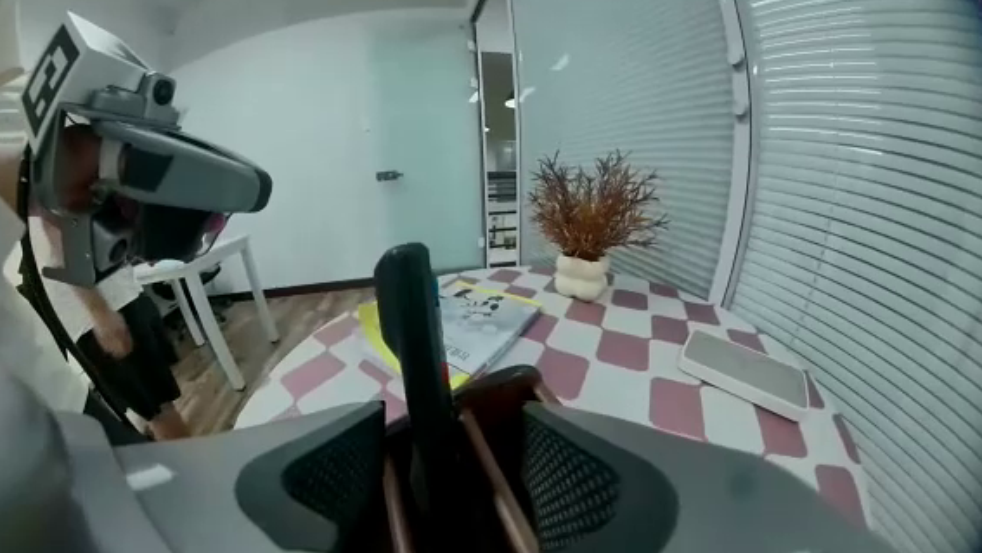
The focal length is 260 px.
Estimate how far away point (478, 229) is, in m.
2.354
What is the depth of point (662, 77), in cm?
41.2
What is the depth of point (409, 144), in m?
2.018
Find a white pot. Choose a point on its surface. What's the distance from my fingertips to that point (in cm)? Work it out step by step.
Where the fingertips would meet: at (442, 402), depth ~ 10.7 cm
White pot: at (581, 278), depth ~ 45.5 cm
Forward = object depth - fingertip depth = 45.5 - 10.7 = 34.8 cm
Right of the fingertips ~ 23.2 cm
Down from the fingertips ~ -5.5 cm
Straight-line distance = sqrt(forward**2 + right**2 + down**2) = sqrt(34.8**2 + 23.2**2 + (-5.5)**2) = 42.2 cm
